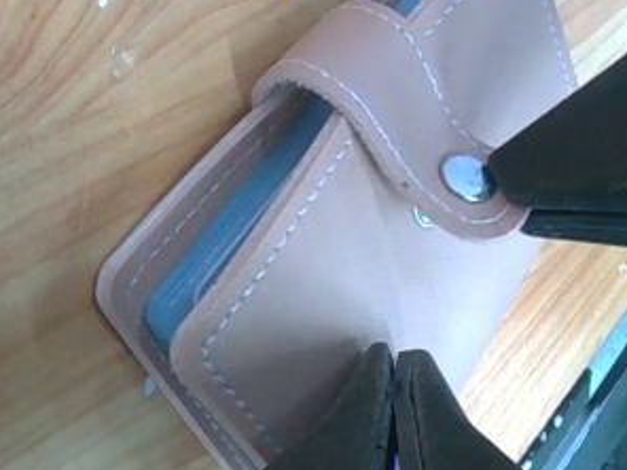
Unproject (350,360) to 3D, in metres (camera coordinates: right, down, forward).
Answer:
(0.006, 0.020, 0.143)

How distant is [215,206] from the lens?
5.60 inches

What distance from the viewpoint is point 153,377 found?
138mm

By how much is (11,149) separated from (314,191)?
0.040 m

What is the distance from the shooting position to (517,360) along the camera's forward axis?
0.246 m

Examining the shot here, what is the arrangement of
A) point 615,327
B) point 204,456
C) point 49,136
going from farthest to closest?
point 615,327 → point 204,456 → point 49,136

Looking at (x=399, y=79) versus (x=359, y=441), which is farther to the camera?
(x=399, y=79)

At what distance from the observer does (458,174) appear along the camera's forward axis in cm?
14.6

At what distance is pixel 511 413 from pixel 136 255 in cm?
14.5

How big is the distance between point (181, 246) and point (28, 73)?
33 millimetres

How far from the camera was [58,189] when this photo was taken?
126mm

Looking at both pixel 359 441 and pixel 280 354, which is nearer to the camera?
pixel 359 441

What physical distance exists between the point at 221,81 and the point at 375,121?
2.7cm

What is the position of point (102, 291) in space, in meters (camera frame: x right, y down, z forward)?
(-0.029, 0.008, 0.132)

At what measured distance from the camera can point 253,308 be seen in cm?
12.5

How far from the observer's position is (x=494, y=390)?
0.778 ft

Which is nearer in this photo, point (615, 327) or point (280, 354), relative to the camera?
point (280, 354)

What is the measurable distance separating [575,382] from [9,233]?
20.5 cm

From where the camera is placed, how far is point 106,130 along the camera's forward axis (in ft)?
0.430

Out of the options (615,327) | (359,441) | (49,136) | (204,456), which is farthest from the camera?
(615,327)

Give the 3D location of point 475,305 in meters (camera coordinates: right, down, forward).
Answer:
(0.031, 0.013, 0.172)

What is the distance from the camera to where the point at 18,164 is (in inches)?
4.76
